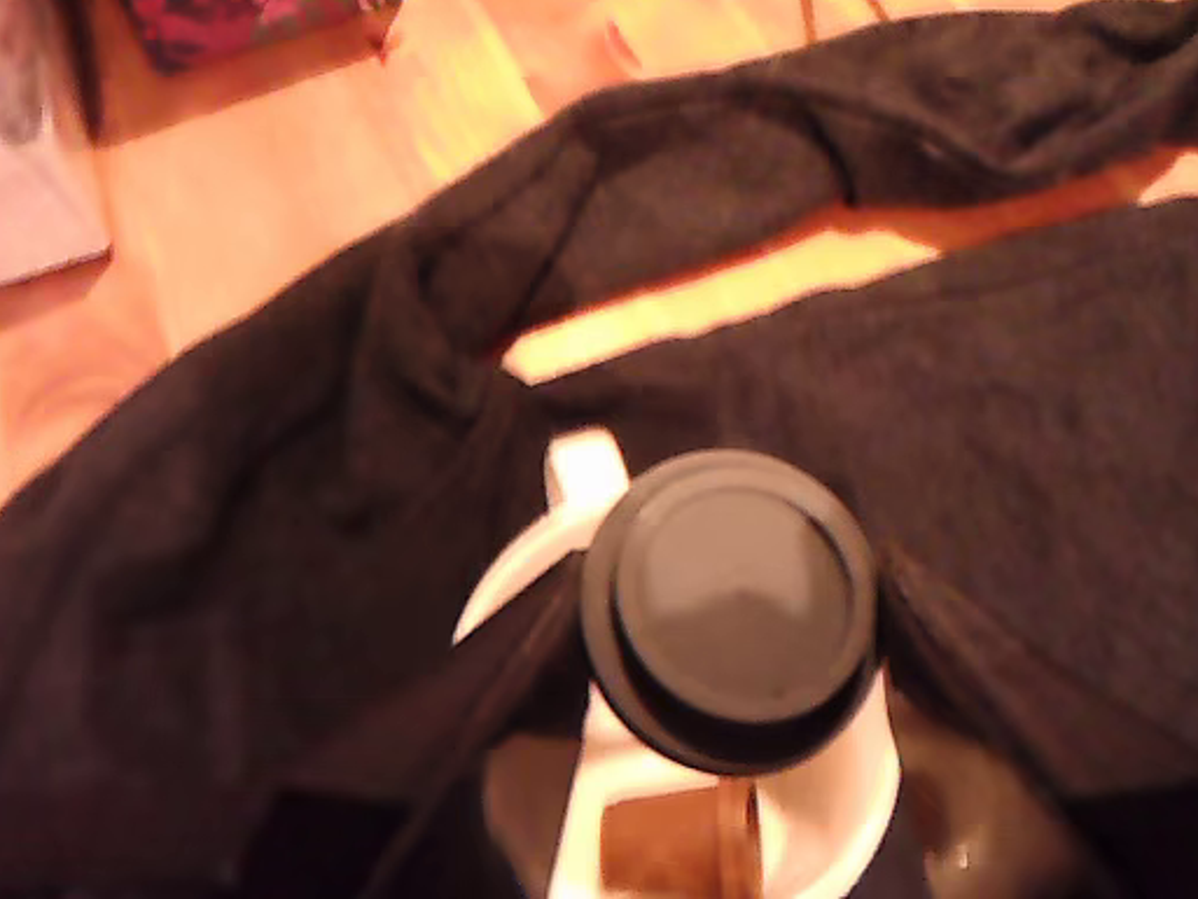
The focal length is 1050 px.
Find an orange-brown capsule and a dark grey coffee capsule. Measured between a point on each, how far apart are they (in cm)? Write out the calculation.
Orange-brown capsule: pixel (676, 844), depth ~ 22.4 cm
Dark grey coffee capsule: pixel (727, 601), depth ~ 10.9 cm
Gap across the image ~ 7.9 cm
Depth gap = 22.4 - 10.9 = 11.5 cm
Total distance = sqrt(gap across the image**2 + depth gap**2) = sqrt(7.9**2 + 11.5**2) = 14.0 cm
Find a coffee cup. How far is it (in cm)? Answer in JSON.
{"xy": [559, 507], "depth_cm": 22.1}
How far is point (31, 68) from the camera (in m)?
0.30
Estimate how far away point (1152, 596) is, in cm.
28.8
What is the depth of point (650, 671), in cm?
10.3
